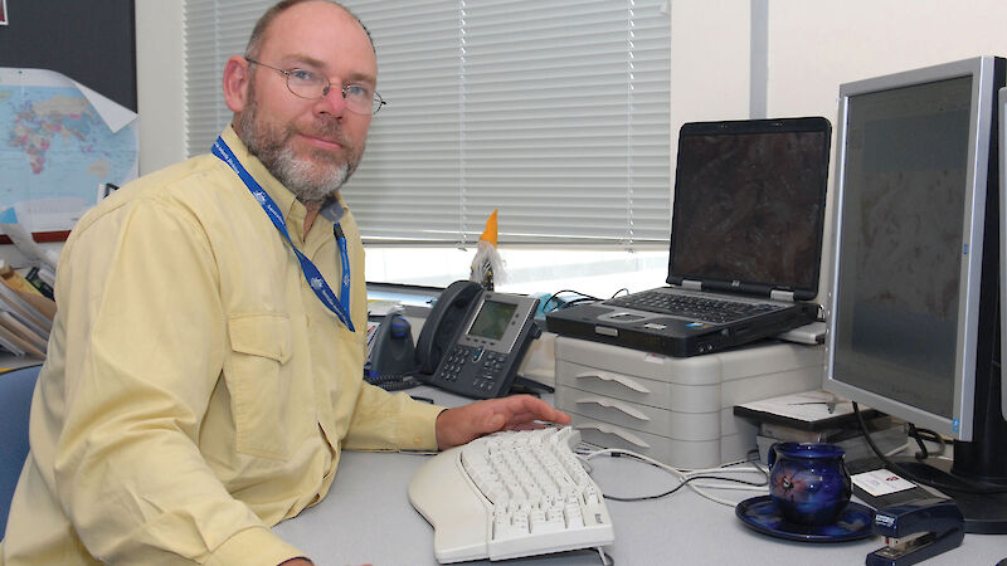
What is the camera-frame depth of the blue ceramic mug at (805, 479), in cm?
110.1
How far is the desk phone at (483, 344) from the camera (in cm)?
191.0
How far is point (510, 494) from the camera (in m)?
1.138
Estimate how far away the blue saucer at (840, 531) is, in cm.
111.0
